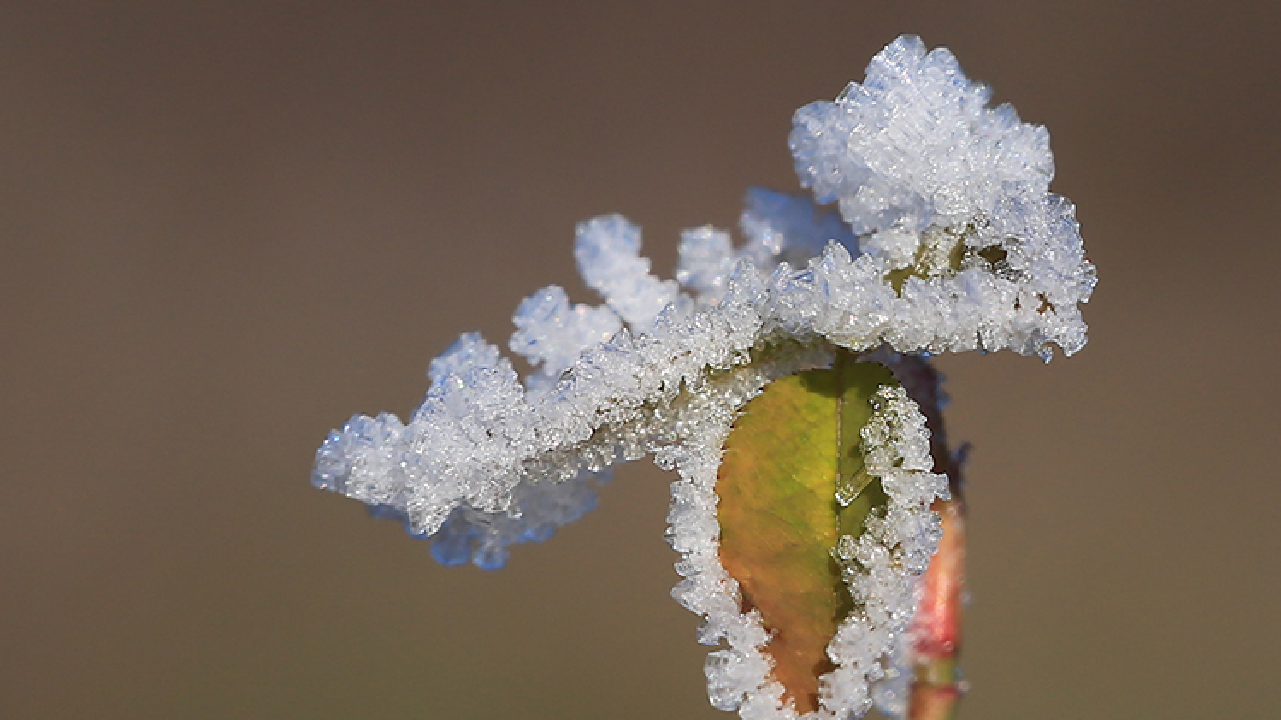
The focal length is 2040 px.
From where the picture was taken, the single leaf near 797,513 is about 6.7 cm away.
